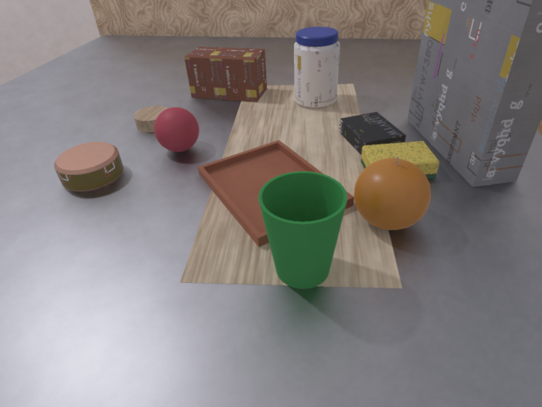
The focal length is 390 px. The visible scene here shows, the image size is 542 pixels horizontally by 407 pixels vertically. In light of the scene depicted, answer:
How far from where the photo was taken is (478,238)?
0.425 meters

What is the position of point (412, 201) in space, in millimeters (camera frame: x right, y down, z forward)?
(142, -2, 395)

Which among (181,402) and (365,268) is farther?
(365,268)

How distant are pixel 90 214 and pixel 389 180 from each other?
36.2cm

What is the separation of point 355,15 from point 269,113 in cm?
50.3

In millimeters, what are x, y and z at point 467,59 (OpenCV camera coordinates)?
(238, -174, 475)

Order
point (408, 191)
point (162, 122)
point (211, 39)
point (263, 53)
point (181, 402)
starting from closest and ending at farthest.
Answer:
1. point (181, 402)
2. point (408, 191)
3. point (162, 122)
4. point (263, 53)
5. point (211, 39)

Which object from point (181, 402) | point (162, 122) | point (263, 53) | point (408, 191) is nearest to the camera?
point (181, 402)

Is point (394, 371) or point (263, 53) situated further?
point (263, 53)

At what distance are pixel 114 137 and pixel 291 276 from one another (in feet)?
1.449

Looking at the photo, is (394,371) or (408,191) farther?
(408,191)

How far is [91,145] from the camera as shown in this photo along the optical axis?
22.25 inches

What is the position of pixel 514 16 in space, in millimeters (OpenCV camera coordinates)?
(244, -187, 392)

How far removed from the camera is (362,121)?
602 millimetres

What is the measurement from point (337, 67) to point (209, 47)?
261 millimetres

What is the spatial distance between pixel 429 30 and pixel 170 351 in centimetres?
52.9

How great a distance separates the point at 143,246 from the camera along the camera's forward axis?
0.441 metres

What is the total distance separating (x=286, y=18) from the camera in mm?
1059

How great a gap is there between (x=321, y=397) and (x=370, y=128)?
40.0cm

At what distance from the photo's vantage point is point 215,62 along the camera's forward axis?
719mm

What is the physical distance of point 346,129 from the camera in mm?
601

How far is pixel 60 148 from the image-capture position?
0.636m

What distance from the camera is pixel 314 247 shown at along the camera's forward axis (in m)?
0.338
